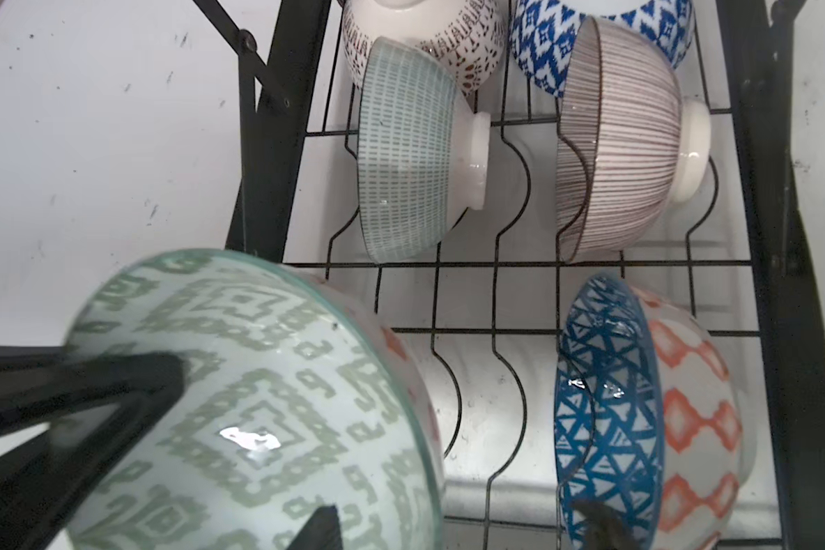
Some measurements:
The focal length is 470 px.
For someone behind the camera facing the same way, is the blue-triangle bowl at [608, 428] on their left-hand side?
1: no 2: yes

1: no

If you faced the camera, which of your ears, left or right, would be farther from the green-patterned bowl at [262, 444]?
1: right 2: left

2: left

